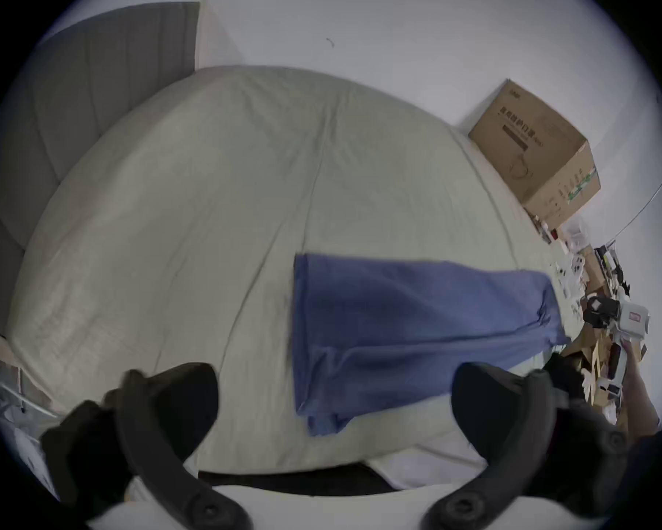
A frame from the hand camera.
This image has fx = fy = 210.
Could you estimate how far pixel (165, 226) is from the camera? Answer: 17.6 centimetres
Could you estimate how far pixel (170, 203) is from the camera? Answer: 18.9 centimetres
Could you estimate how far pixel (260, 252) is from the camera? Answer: 19.5 centimetres
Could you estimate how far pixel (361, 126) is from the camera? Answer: 40.4 centimetres
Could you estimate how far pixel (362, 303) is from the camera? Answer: 19.7 centimetres
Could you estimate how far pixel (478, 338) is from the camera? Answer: 21.6 centimetres
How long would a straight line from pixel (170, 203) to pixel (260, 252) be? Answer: 13.3 centimetres
